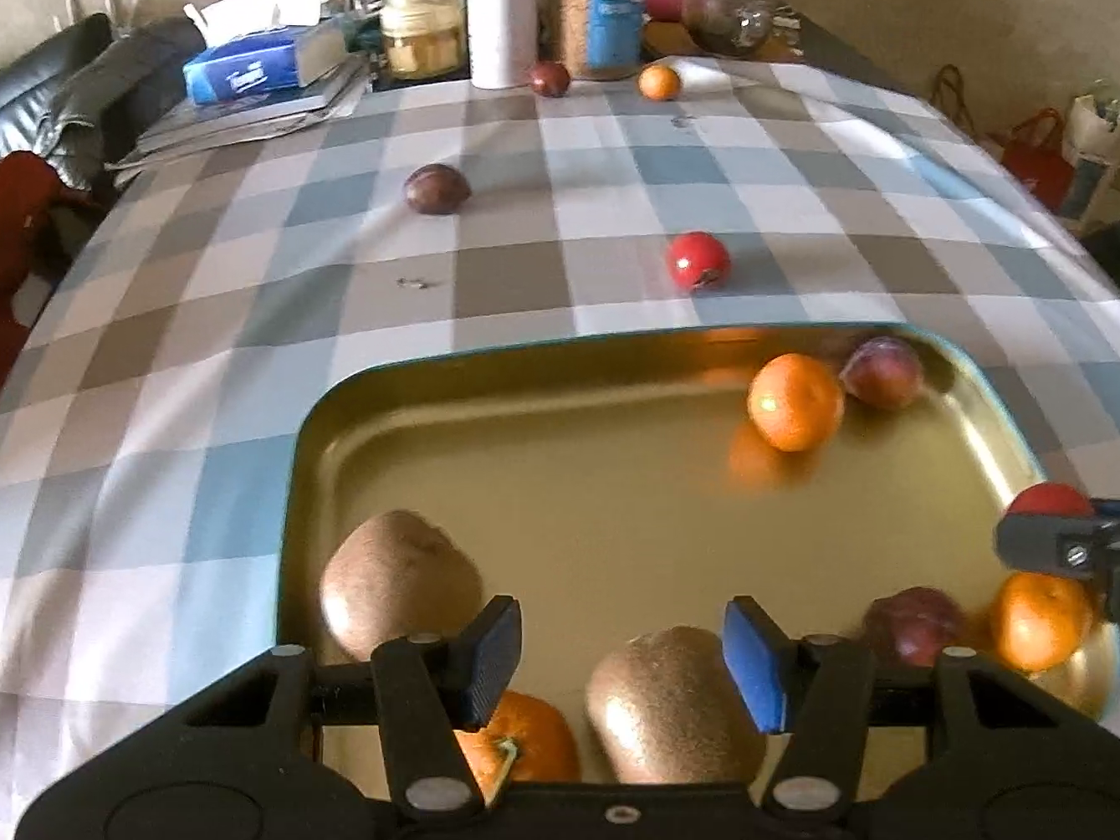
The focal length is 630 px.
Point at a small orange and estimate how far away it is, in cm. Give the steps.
Pixel: (794, 400)
Opposite edges: (769, 361), (823, 442)
Apparent span = √((823 - 769)² + (442 - 361)²) = 97 px
Real span ≈ 4.1 cm
Distance = focal length × real span / apparent span = 630 × 4.1 / 97 = 26.6 cm
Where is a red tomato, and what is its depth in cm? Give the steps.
Pixel: (696, 256)
Opposite edges: (666, 265), (728, 254)
Apparent span = √((728 - 666)² + (265 - 254)²) = 63 px
Real span ≈ 3.4 cm
Distance = focal length × real span / apparent span = 630 × 3.4 / 63 = 34.0 cm
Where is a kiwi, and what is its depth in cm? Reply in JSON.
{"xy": [399, 577], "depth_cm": 18.0}
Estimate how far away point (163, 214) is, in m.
0.384
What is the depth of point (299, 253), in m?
0.344
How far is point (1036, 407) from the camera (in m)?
0.304
